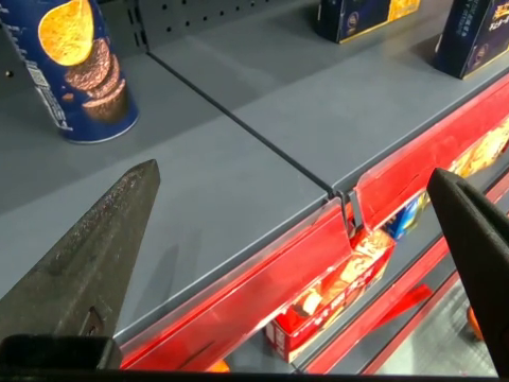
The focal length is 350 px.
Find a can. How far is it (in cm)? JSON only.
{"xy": [55, 28], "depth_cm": 21.6}
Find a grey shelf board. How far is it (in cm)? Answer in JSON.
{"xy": [17, 181], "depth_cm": 24.7}
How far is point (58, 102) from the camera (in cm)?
24.8
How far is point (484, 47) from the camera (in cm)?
34.0
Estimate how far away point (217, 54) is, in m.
0.37
